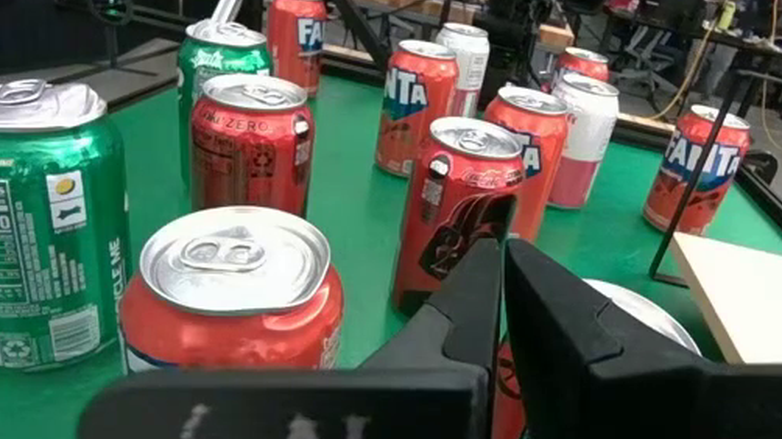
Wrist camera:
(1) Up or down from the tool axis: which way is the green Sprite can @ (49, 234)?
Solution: Down
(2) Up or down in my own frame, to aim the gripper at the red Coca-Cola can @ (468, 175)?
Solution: Down
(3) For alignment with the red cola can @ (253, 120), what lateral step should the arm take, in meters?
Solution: 0.120 m to the left
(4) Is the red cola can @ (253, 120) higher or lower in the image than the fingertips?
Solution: Higher
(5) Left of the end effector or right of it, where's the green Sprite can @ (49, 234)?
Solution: Left
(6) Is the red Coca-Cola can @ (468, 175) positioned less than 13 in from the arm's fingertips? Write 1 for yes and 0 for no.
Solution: 1
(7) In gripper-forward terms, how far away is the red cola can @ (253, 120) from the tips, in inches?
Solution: Roughly 6.3 in
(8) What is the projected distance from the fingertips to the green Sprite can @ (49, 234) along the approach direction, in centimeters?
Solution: Roughly 8.8 cm
